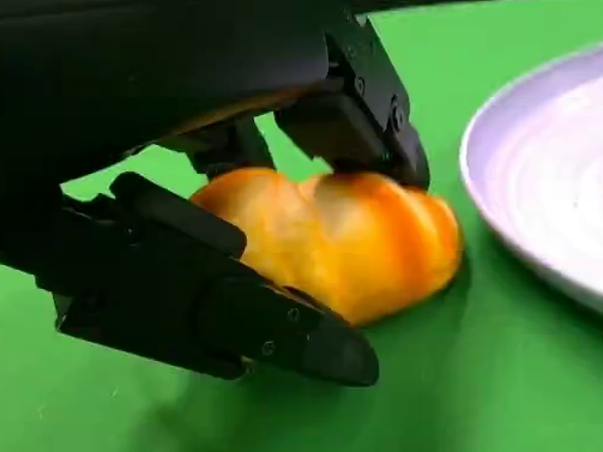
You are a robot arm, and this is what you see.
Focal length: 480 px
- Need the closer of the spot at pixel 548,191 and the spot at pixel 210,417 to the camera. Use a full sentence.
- In the depth comparison of the spot at pixel 548,191 and the spot at pixel 210,417, the closer one is the spot at pixel 210,417.
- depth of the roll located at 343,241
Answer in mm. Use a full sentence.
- The distance between the lens and the roll located at 343,241 is 129 millimetres.
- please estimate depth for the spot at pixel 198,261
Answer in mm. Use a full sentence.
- The spot at pixel 198,261 lies at roughly 98 millimetres from the camera.
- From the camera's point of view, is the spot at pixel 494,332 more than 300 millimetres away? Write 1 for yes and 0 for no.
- 0
